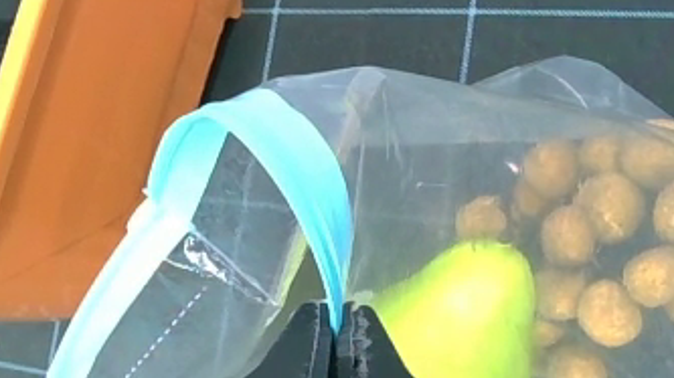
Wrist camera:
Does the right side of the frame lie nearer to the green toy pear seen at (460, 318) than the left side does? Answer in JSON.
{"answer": "yes"}
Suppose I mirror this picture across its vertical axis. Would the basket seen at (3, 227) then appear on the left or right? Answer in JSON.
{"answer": "right"}
